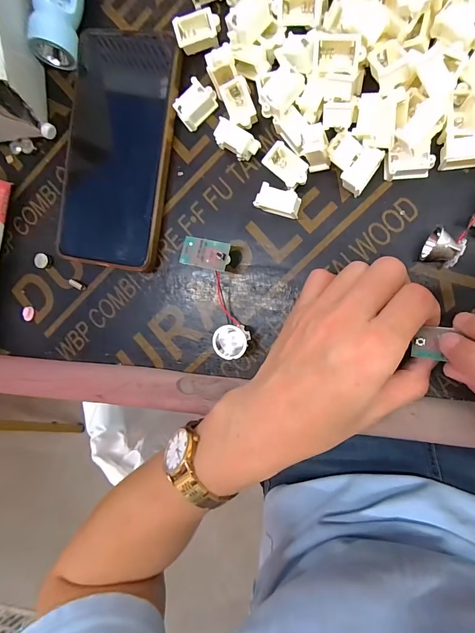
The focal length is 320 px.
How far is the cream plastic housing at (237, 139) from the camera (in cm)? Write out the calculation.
Opposite edges: (215, 128), (256, 154)
Physical span ≈ 3.2 cm
Span in pixels = √((256 − 215)² + (154 − 128)²) = 49 px
Depth = focal length × physical span / span in pixels = 320 × 3.2 / 49 = 20.9 cm
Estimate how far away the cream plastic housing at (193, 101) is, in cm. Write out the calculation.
Opposite edges: (210, 86), (180, 119)
Physical span ≈ 3.1 cm
Span in pixels = √((210 − 180)² + (119 − 86)²) = 45 px
Depth = focal length × physical span / span in pixels = 320 × 3.1 / 45 = 22.0 cm
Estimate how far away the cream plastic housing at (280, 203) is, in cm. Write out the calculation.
Opposite edges: (256, 195), (299, 207)
Physical span ≈ 3.0 cm
Span in pixels = √((299 − 256)² + (207 − 195)²) = 45 px
Depth = focal length × physical span / span in pixels = 320 × 3.0 / 45 = 21.3 cm
